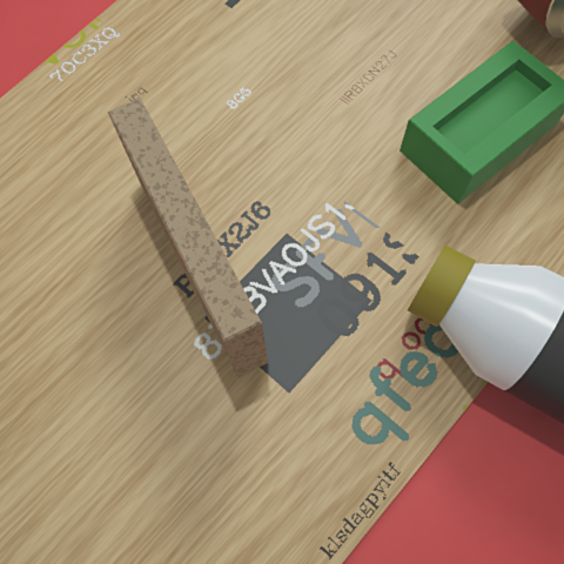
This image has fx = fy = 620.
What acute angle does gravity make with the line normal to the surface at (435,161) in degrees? 90 degrees
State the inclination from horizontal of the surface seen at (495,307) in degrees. 31 degrees
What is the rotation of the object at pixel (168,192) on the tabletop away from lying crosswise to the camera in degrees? 62 degrees
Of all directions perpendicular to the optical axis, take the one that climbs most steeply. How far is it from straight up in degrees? 69 degrees
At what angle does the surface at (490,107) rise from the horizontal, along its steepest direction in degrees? 0 degrees
